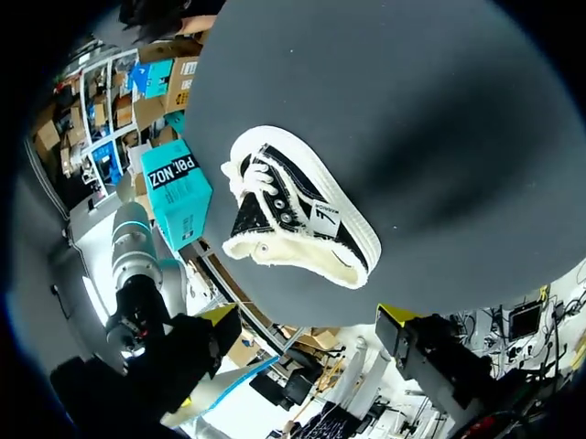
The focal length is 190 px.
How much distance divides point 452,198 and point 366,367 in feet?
8.568

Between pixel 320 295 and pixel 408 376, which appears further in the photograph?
pixel 320 295

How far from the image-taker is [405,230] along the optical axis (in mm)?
203

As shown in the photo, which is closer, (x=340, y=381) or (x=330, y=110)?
(x=330, y=110)

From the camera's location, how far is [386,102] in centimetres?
14.4

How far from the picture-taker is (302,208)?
20.3 centimetres

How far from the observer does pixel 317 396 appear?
2.088 metres

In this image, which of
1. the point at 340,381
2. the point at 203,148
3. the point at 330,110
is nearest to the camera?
the point at 330,110

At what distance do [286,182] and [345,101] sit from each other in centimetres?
11.4

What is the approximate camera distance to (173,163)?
1.323 ft

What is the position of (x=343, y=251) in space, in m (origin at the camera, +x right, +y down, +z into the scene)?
(0.042, 0.021, 0.208)

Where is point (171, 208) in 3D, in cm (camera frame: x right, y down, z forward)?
(-31.6, -5.7, 37.4)

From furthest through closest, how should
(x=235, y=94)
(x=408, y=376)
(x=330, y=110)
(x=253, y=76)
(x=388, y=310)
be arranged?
(x=235, y=94)
(x=253, y=76)
(x=330, y=110)
(x=388, y=310)
(x=408, y=376)

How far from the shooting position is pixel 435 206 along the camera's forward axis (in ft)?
0.544

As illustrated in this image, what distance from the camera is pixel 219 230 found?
1.834ft

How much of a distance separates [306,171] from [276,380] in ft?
10.293

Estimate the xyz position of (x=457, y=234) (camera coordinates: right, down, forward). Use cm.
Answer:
(16.4, 0.2, 16.1)

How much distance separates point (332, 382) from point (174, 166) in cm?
316.3

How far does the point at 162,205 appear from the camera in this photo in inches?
14.19

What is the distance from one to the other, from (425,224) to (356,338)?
2.149 meters

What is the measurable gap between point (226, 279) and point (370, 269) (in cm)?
130.7

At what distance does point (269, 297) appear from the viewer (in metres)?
0.571

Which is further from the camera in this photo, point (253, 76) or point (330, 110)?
point (253, 76)
